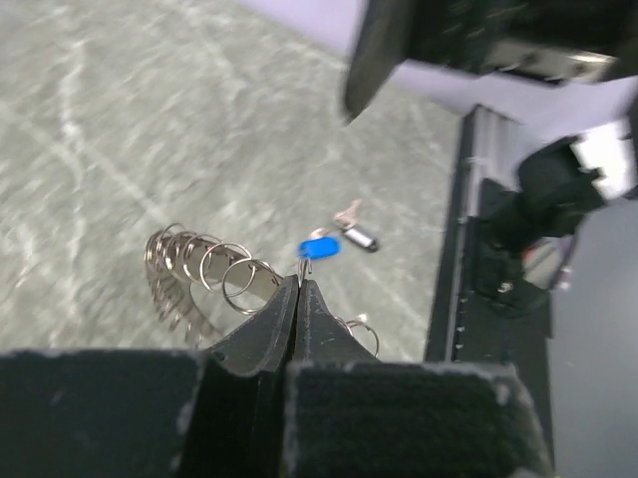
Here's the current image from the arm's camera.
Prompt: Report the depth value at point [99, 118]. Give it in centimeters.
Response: 42.5 cm.

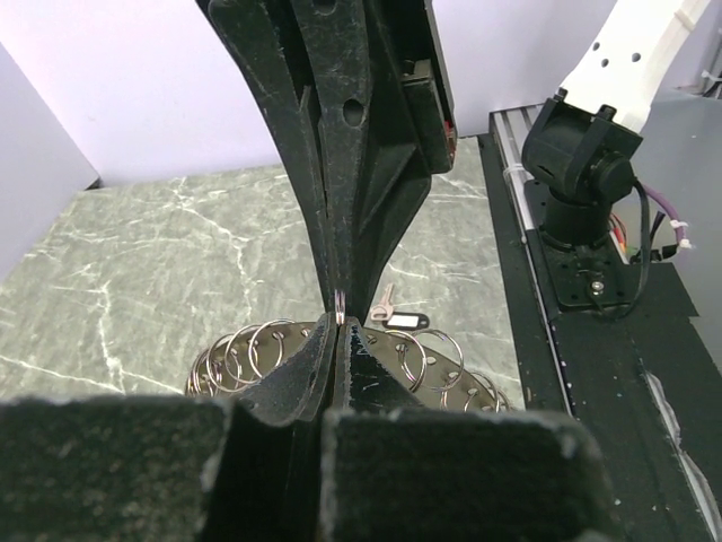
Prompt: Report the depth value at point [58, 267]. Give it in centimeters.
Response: 64.5 cm.

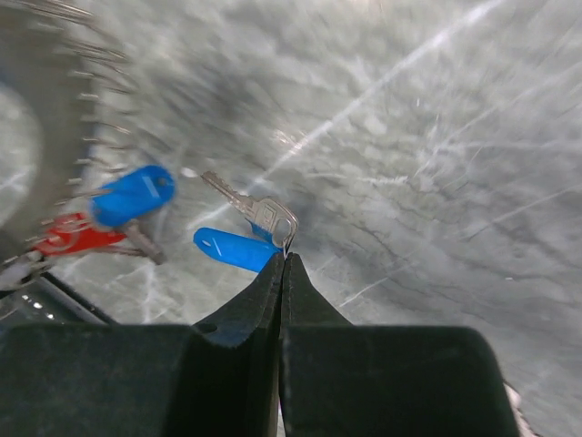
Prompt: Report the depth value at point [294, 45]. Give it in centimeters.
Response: 15.0 cm.

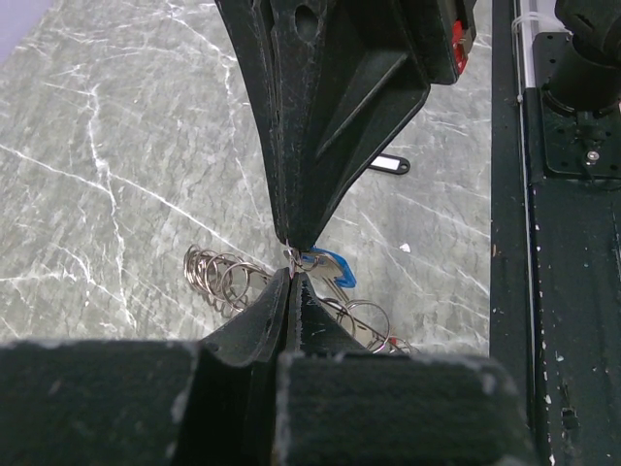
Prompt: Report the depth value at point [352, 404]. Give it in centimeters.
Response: 3.1 cm.

